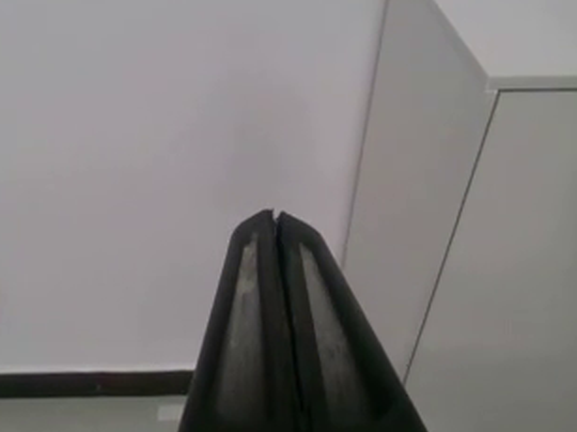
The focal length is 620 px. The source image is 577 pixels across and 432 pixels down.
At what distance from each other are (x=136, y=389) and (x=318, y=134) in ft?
2.02

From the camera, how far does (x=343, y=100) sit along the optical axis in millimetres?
792

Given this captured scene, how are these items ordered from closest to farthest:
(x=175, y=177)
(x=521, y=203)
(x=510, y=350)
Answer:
(x=521, y=203) < (x=510, y=350) < (x=175, y=177)

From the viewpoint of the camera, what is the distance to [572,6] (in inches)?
21.15

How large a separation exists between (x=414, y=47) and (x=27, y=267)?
646 mm

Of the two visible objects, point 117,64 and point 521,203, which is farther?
point 117,64

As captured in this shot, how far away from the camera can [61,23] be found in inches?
26.99

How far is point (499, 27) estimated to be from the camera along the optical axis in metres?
0.51

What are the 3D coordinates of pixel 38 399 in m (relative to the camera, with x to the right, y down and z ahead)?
(-0.477, 0.348, 1.111)

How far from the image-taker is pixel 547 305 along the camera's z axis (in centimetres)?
61.5

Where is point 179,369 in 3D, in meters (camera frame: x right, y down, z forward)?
(-0.202, 0.281, 1.101)

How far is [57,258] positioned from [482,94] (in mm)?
676

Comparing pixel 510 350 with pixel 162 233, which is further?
pixel 162 233

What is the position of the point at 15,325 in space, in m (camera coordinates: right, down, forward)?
(-0.463, 0.186, 0.994)

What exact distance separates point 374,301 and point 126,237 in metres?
0.38

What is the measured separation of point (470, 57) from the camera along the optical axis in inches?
19.07

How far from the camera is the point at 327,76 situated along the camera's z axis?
76.8cm

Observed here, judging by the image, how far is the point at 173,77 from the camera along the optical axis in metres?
0.75

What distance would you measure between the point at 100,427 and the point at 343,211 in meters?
0.60

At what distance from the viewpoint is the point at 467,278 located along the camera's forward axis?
1.870ft

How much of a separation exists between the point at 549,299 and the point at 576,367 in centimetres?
13.9

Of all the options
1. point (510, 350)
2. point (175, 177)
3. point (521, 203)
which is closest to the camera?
point (521, 203)
